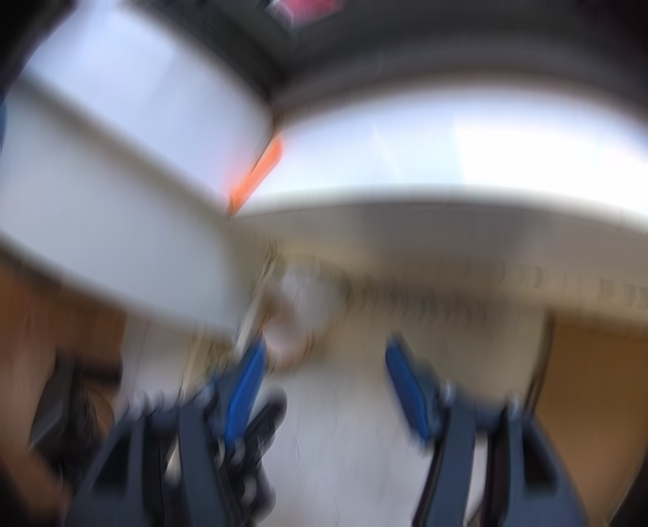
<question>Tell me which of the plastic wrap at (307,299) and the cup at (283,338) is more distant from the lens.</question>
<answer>cup</answer>
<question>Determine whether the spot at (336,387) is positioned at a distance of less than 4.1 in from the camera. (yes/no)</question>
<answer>no</answer>
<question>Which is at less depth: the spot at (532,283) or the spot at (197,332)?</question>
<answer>spot at (532,283)</answer>
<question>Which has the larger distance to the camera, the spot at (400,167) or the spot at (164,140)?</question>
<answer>spot at (164,140)</answer>
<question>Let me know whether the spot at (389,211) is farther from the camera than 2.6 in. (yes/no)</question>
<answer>yes</answer>
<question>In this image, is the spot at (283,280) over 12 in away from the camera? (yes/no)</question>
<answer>no</answer>
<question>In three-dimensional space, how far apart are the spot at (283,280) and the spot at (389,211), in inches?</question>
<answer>4.6</answer>
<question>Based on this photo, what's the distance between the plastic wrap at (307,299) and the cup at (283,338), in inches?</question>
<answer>2.4</answer>
